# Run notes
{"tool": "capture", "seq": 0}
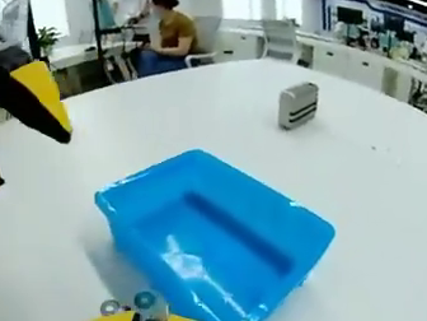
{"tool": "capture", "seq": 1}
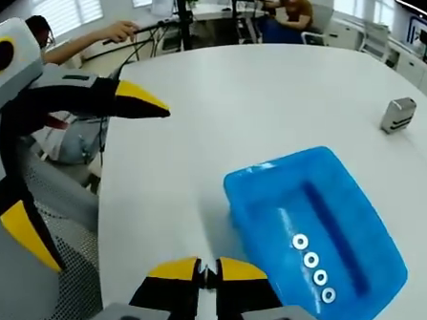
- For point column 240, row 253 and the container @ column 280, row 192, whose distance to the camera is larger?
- The container @ column 280, row 192.
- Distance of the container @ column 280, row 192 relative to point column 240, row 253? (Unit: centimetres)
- ~7.9 centimetres.
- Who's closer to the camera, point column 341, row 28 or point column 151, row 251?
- Point column 151, row 251.
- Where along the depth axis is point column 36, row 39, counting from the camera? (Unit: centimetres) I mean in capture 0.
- ~67.6 centimetres.
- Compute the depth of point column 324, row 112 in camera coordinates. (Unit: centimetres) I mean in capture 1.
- ~32.4 centimetres.
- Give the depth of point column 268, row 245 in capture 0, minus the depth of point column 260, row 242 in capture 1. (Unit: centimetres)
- 5.3 centimetres.
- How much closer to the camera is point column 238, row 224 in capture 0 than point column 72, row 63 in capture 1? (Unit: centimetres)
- 241.8 centimetres.
